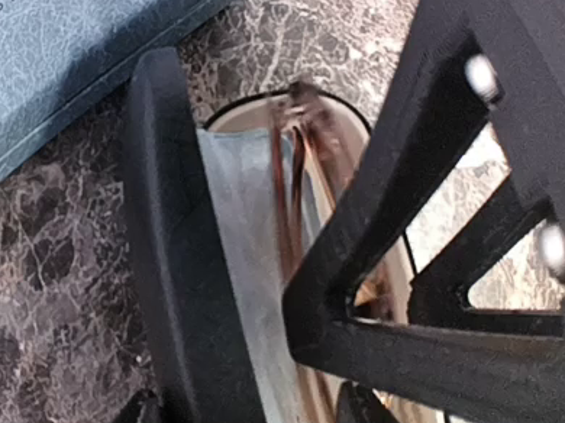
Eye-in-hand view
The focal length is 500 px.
Q1. Along the approach vector, what's the offset from the TCP to the blue-grey case seen at 28,26, in millimetres?
A1. Close to 75mm.

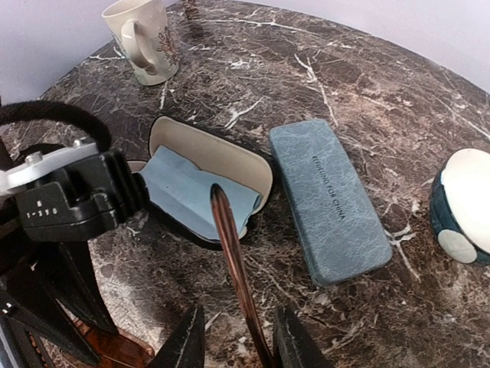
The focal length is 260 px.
Q2. Along the approach vector, what's the offset from the TCP to the light blue cloth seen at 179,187, in millimetres?
A2. Close to 175mm.

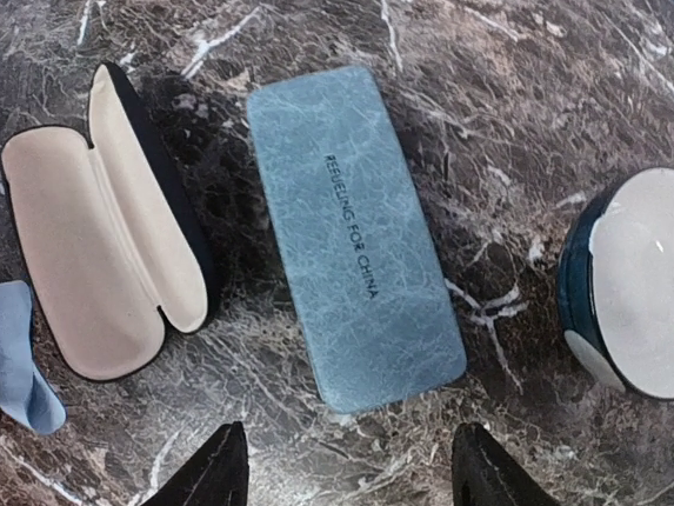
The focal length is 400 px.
Q3. Along the approach vector, what's the offset from the TCP to the blue cloth seen at 19,390, in millimetres?
A3. Close to 67mm.

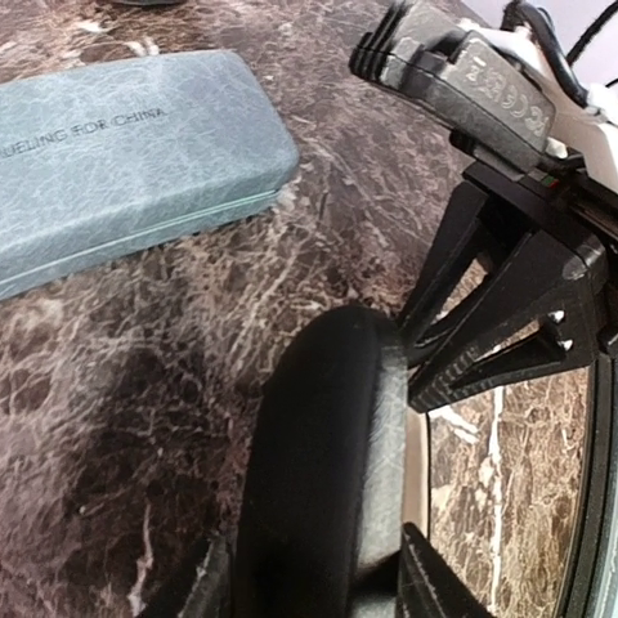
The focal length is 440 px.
Q4. Along the approach vector, what's the offset from the TCP to the blue-grey case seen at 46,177, in millimetres?
A4. Close to 54mm.

